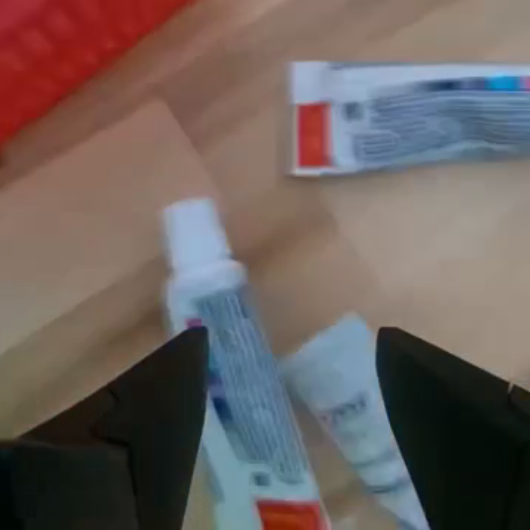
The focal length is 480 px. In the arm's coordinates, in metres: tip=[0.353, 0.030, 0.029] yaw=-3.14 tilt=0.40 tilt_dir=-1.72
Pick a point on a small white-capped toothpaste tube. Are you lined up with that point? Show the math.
Small white-capped toothpaste tube: pixel (384, 115)
Going straight down, the gripper lands at: (277, 335)
Error right in the picture ≈ 0.030 m
Error up in the picture ≈ 0.064 m
Picture right, in the arm's axes = (cos(yaw), sin(yaw)) = (cos(-3.14), sin(-3.14)) = (-1.000, -0.002)
Picture up, in the arm's axes = (-sin(yaw), cos(yaw)) = (0.002, -1.000)
Move = error right × picture right + error up × picture up = 0.030 × (-1.000, -0.002) + 0.064 × (0.002, -1.000) = (-0.030, -0.064) m
Goal = tip + move = (0.353, 0.030) + (-0.030, -0.064) = (0.323, -0.034) m
Length of the move = √((-0.030)² + (-0.064)²) = 0.071 m
Lined up (within 0.02 m)? 0.071 ≥ 0.02, so no
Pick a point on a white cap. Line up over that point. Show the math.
White cap: pixel (195, 234)
Going straight down, the gripper lands at: (277, 335)
Error right in the picture ≈ -0.025 m
Error up in the picture ≈ 0.029 m
Picture right, in the arm's axes = (cos(yaw), sin(yaw)) = (cos(-3.14), sin(-3.14)) = (-1.000, -0.002)
Picture up, in the arm's axes = (-sin(yaw), cos(yaw)) = (0.002, -1.000)
Move = error right × picture right + error up × picture up = -0.025 × (-1.000, -0.002) + 0.029 × (0.002, -1.000) = (0.025, -0.029) m
Goal = tip + move = (0.353, 0.030) + (0.025, -0.029) = (0.378, 0.001) m
Length of the move = √(0.025² + (-0.029)²) = 0.038 m
Lined up already (within 0.02 m)? 0.038 ≥ 0.02, so no
